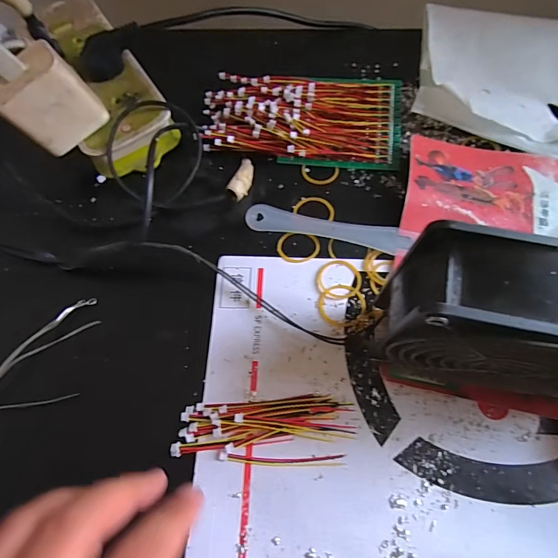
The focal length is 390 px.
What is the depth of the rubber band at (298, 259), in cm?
28.8
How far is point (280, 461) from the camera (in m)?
0.23
